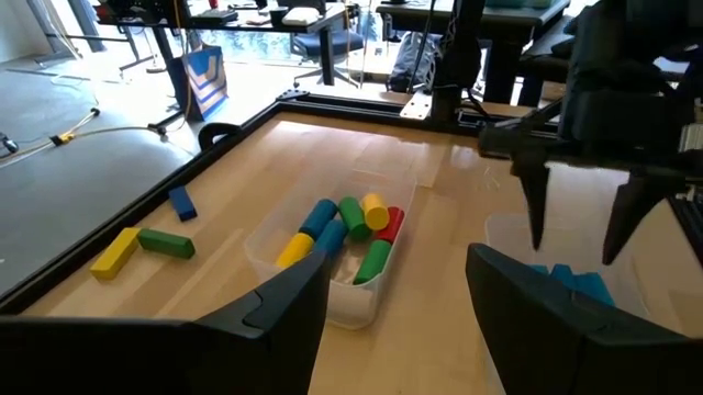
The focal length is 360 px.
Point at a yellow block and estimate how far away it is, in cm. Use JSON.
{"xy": [105, 268], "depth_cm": 42.4}
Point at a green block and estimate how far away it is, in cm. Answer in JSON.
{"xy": [157, 241], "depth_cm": 45.3}
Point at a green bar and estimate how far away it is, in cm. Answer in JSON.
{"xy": [375, 259], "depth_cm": 39.6}
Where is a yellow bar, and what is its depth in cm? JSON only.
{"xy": [377, 217], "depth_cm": 42.8}
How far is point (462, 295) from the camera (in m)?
0.396
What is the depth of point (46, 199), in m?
2.095
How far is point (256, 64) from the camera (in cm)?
364.9
